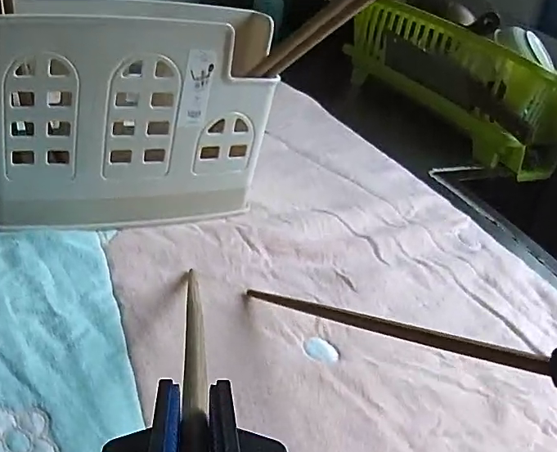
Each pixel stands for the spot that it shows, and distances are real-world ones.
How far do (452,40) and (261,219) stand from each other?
1.752ft

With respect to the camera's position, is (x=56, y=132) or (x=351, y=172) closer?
(x=56, y=132)

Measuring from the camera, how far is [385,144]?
2.188ft

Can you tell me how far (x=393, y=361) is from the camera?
29.2 cm

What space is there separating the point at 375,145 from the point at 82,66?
1.493 feet

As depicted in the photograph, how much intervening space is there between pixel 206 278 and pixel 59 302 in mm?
93

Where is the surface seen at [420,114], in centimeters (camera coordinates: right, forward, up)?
(24.9, 83.6, 19.2)

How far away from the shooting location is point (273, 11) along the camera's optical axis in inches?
42.66

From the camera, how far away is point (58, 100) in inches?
10.58

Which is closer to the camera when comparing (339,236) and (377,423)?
(377,423)

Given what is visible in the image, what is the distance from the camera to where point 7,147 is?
0.882 feet

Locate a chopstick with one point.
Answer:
[193,345]

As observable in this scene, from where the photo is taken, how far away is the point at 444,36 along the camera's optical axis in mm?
734

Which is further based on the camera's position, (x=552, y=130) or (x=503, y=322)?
(x=552, y=130)

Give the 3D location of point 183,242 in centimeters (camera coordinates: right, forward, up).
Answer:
(-6.2, 32.9, -1.1)

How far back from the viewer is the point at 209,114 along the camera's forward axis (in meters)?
0.319

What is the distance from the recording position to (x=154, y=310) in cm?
27.6

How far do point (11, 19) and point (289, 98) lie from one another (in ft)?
1.504
